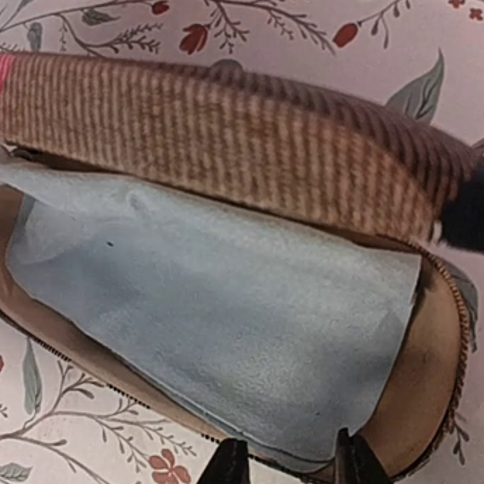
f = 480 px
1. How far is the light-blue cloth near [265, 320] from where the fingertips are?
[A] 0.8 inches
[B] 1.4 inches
[B]
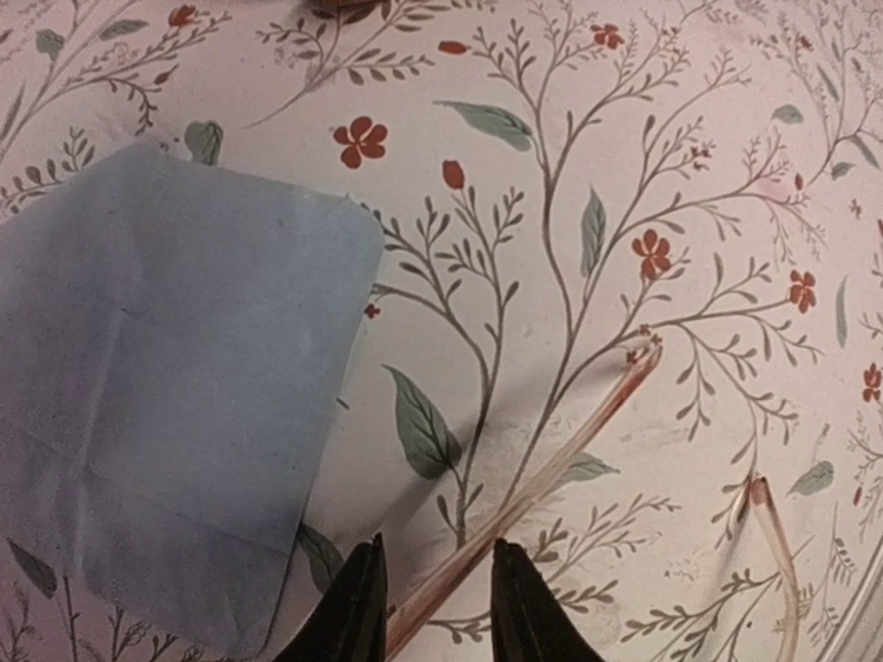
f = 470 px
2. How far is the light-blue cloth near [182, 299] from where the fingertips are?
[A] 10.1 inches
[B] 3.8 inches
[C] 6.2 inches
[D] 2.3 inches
[B]
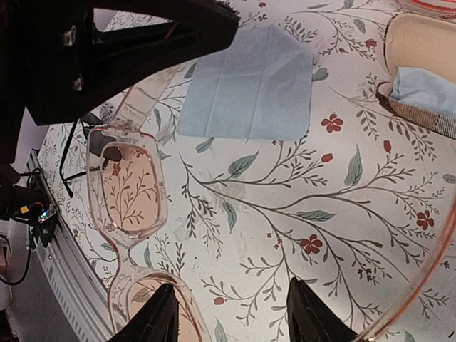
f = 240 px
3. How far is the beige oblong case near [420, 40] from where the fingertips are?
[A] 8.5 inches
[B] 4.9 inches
[A]
